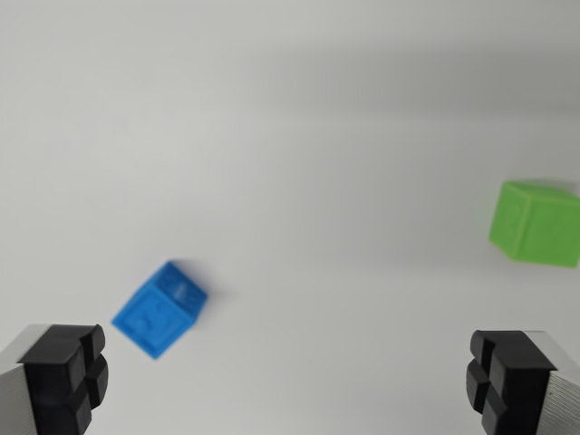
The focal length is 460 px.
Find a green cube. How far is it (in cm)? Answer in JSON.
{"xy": [536, 223], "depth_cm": 37.0}
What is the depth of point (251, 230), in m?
0.434
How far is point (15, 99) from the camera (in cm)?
40.8
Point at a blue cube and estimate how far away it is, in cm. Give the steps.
Pixel: (159, 309)
Endpoints: (133, 342), (191, 279)
Span in pixels = √((191 - 133)² + (342 - 279)²) = 86 px
Physical span ≈ 7.5 cm
Depth = focal length · physical span / span in pixels = 460 · 7.5 / 86 = 40.1 cm
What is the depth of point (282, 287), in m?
0.449
